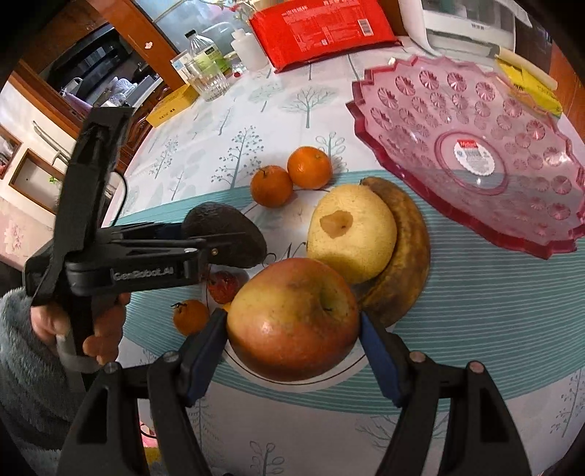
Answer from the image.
I want to know how far the spot at pixel [259, 316] is from the camera. (Unit: m)

roughly 0.087 metres

How far do you reckon the yellow box at [172, 106] is from the spot at pixel [370, 178], in m?

roughly 0.620 metres

Distance between the red-yellow apple at [293, 318] and the yellow pear at [350, 231] please
(Unit: m)

roughly 0.076 metres

In this picture, how far from the camera is the brown banana at [405, 257], in m?

roughly 0.146 metres

